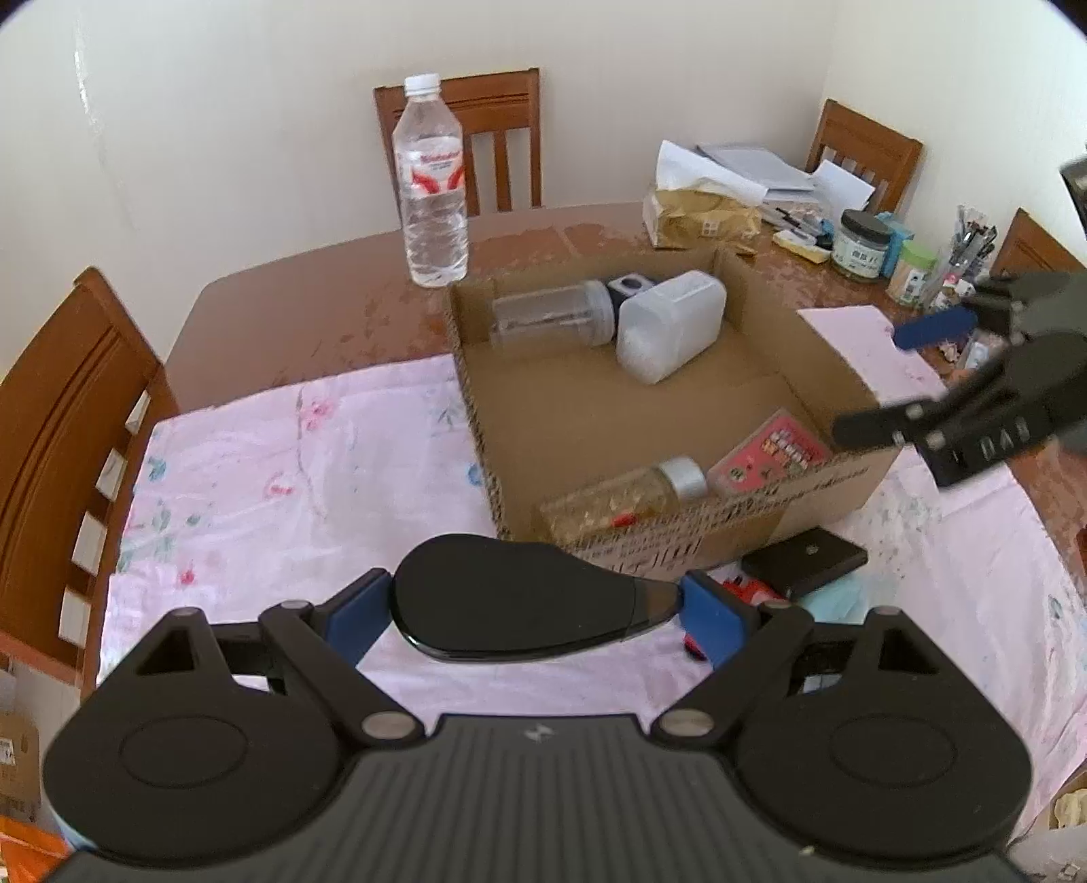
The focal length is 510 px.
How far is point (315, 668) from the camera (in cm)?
7.1
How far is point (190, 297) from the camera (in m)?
1.10
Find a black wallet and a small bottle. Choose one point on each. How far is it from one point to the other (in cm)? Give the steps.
Black wallet: at (798, 565), depth ≈ 25.9 cm
Small bottle: at (628, 498), depth ≈ 25.8 cm
Difference in the image plane ≈ 11.1 cm
Depth difference = 25.9 - 25.8 = 0.1 cm
Distance = sqrt(difference in the image plane^2 + depth difference^2) = sqrt(11.1^2 + 0.1^2) = 11.1 cm
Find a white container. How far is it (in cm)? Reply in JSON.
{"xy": [673, 320], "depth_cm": 33.4}
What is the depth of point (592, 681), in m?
0.25
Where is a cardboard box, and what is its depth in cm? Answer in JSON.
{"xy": [556, 424], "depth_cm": 34.7}
